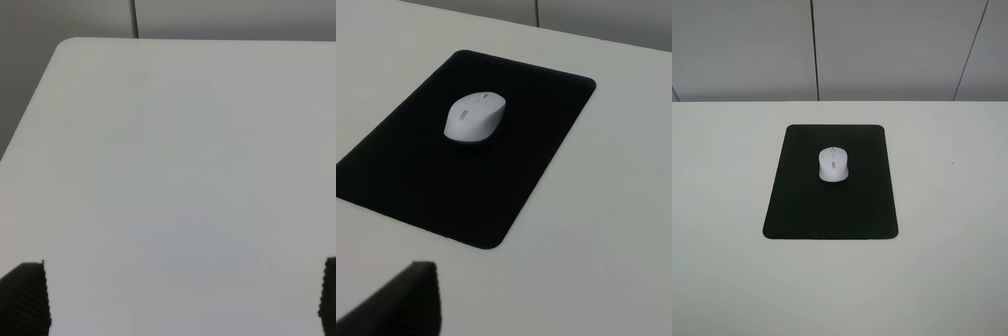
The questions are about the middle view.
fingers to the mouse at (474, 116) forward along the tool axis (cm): 41.8
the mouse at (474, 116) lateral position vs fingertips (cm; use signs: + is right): -9.7
